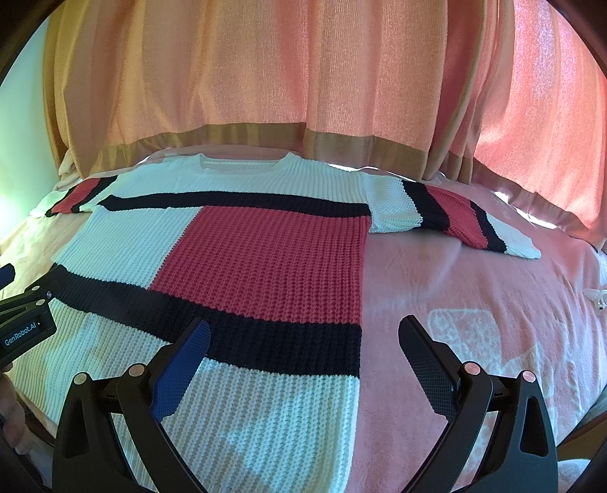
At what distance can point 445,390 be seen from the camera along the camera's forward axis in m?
0.062

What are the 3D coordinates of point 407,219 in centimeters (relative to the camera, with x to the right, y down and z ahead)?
(13.9, -4.7, 29.0)

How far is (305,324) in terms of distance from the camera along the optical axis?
0.173 metres

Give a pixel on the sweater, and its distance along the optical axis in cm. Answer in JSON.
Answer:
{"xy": [265, 258], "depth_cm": 22.2}

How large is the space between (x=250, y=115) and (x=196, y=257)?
349mm

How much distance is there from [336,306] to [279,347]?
0.058 m

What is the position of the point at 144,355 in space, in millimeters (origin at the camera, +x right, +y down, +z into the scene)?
(-123, 79, 140)

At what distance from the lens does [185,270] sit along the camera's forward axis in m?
0.202

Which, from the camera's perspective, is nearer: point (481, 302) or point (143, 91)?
point (481, 302)

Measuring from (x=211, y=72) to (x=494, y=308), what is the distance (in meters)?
0.595

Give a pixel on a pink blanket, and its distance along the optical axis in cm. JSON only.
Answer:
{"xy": [474, 303], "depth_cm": 20.8}

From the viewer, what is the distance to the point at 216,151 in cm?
45.5

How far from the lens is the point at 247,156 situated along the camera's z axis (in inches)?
17.40

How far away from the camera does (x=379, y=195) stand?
331mm

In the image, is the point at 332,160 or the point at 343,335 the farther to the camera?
the point at 332,160

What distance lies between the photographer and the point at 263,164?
390 mm

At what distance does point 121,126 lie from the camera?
0.371 meters

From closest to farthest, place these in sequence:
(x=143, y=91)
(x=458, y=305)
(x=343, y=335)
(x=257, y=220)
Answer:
(x=343, y=335) → (x=458, y=305) → (x=257, y=220) → (x=143, y=91)

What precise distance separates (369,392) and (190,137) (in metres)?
0.562
